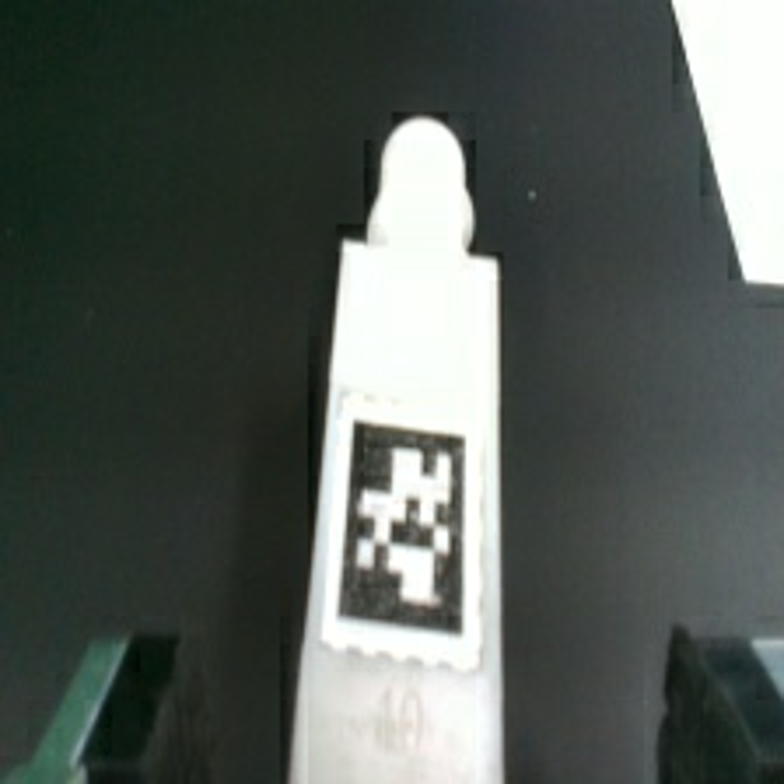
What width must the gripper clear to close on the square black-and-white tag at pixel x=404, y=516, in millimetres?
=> 24 millimetres
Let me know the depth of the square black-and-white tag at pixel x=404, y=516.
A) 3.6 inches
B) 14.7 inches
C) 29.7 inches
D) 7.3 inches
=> A)
